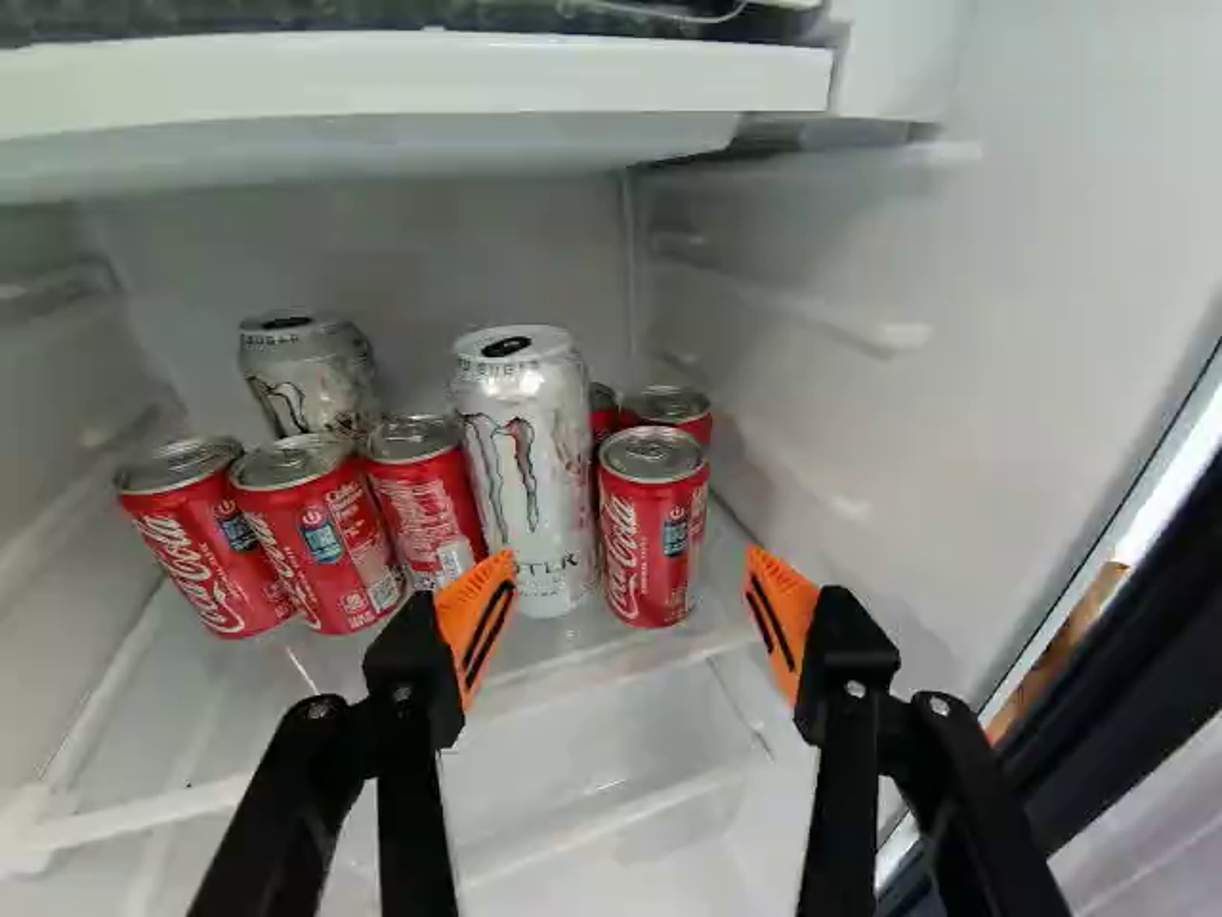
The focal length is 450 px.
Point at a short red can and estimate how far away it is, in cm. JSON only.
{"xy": [650, 526], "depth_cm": 22.0}
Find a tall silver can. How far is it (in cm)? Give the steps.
Pixel: (524, 469)
Endpoints: (472, 483), (591, 457)
Size in the image = sqrt((591 - 472)^2 + (483 - 457)^2) = 122 px
Actual size ≈ 6.0 cm
Distance from the camera = focal length * actual size / size in the image = 450 * 6.0 / 122 = 22.1 cm
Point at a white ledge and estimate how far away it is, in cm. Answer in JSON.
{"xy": [403, 88], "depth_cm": 10.9}
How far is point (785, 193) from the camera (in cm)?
22.8
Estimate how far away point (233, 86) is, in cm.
9.8
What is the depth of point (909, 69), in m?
0.141
